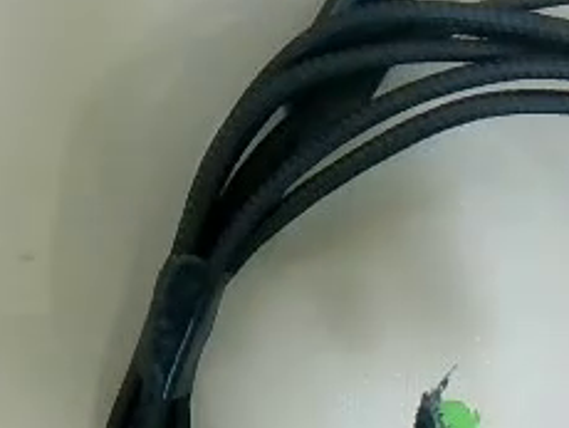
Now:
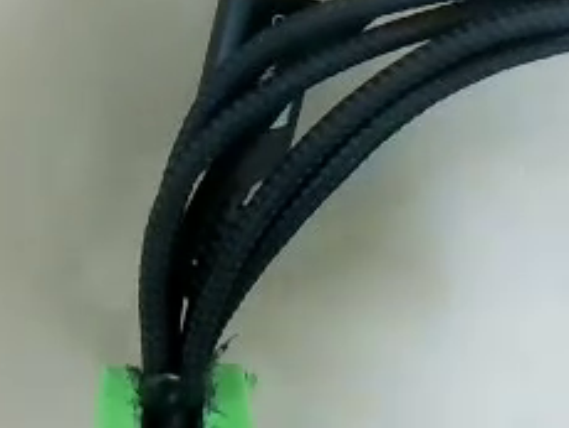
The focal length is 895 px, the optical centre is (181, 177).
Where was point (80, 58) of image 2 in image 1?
[25, 59]
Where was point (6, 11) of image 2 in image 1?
out of view
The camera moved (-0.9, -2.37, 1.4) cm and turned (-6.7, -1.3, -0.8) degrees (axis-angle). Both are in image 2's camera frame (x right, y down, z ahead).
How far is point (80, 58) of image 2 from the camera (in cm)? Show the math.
In image 1: (25, 59)
Lens distortion: small
With the camera's turn undone = (25, 59) rotated by (6.7, 1.3, 0.8) degrees = (45, -51)
Disparity in y = -51 - 58 = -109 px
Pixels from centre = -51 - 177 = -228 px
Depth = (focal length * move down - pixels from centre * move ahead) / disparity = (895 * (-2.37) - (-228) * 1.4) / (-109) = (-2121.15 - (-319.2)) / (-109) = -1801.95 / (-109) = 16.5 cm
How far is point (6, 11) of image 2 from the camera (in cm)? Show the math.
In image 1: out of view, so can't triangulate
Depth by eye ~ 16.3 cm
